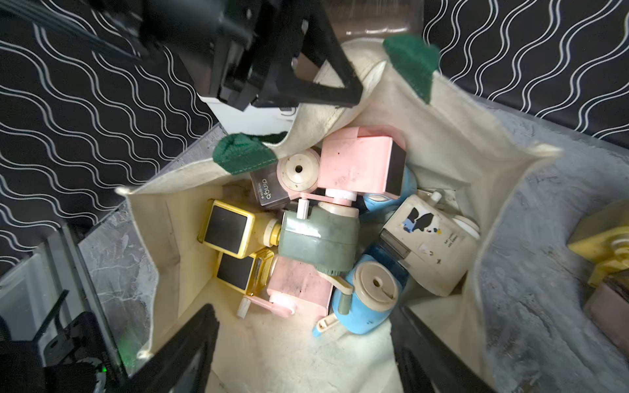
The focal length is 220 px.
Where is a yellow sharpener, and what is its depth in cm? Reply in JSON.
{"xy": [245, 273], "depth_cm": 26.4}
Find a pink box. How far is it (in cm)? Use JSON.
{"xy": [363, 153], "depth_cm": 21.9}
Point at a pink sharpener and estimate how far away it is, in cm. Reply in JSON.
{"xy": [298, 290], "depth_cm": 26.0}
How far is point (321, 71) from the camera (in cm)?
15.6
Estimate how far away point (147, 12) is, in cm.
10.9
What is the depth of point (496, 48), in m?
0.395
